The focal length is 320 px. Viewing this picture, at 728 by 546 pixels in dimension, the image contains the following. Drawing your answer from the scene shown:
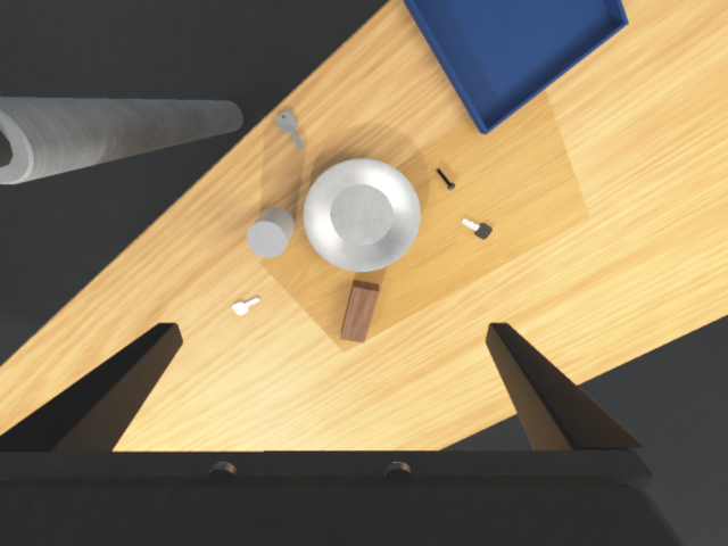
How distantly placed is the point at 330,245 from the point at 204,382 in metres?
0.346

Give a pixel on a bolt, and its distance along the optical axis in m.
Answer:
(446, 180), 0.398 m

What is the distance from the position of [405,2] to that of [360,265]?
11.30 inches

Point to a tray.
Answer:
[511,47]

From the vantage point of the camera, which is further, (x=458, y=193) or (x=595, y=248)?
(x=595, y=248)

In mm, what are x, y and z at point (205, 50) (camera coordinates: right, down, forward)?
(-472, -661, 956)

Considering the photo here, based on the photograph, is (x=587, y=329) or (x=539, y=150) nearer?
(x=539, y=150)

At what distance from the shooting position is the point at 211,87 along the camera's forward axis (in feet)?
3.282

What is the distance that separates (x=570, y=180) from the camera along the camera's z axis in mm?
409

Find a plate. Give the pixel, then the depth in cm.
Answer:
[362, 215], 41.8 cm

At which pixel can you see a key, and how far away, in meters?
(289, 126), 0.367 meters

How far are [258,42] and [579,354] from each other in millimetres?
1139

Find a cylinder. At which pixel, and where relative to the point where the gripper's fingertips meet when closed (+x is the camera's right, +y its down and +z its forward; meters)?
(271, 232), offset (-0.096, -0.068, 0.254)

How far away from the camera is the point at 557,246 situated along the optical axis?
1.485ft

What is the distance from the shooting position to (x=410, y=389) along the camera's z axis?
0.576m

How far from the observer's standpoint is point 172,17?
918 millimetres

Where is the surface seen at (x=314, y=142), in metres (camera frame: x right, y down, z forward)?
(-0.058, -0.154, 0.379)

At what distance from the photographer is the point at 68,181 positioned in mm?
1118

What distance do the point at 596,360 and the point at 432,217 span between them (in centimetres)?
40.6

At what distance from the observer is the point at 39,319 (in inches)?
54.27

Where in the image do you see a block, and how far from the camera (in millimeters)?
[360,311], 466 millimeters

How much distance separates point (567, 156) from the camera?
395mm
